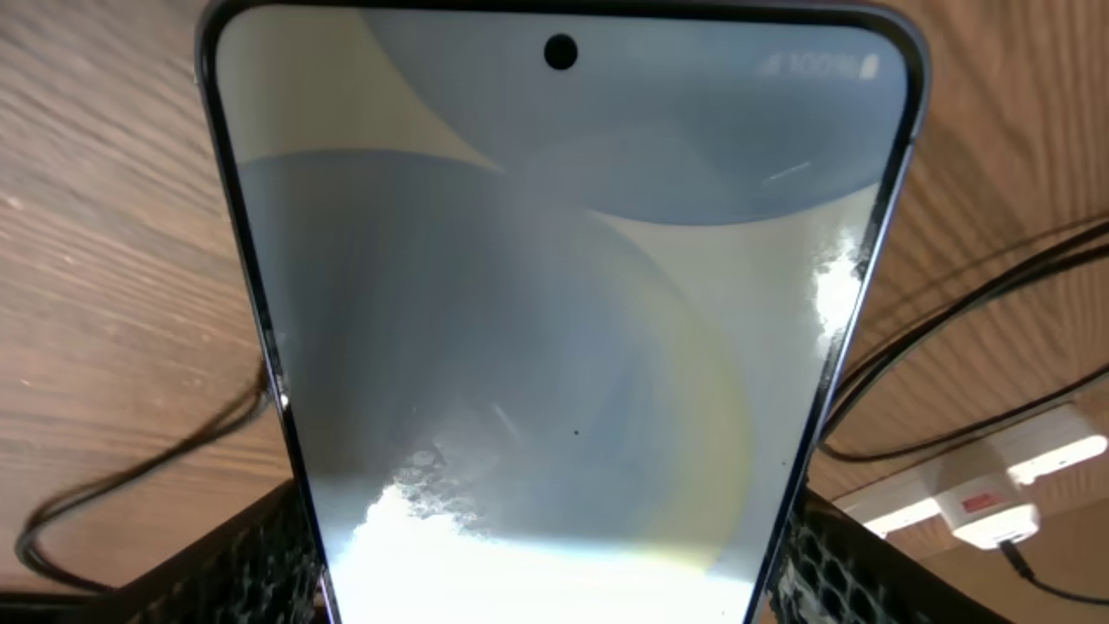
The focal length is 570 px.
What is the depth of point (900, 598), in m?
0.061
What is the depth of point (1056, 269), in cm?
23.7
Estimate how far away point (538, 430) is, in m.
0.078
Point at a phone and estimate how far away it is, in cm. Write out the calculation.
Location: (555, 349)
Edge pixels: (257, 312), (858, 312)
Span in the image = 858 - 257 = 601 px
True span ≈ 7.4 cm
Depth = focal length · true span / span in the image = 570 · 7.4 / 601 = 7.0 cm
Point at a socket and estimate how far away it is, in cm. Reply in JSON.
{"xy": [988, 494], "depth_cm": 36.6}
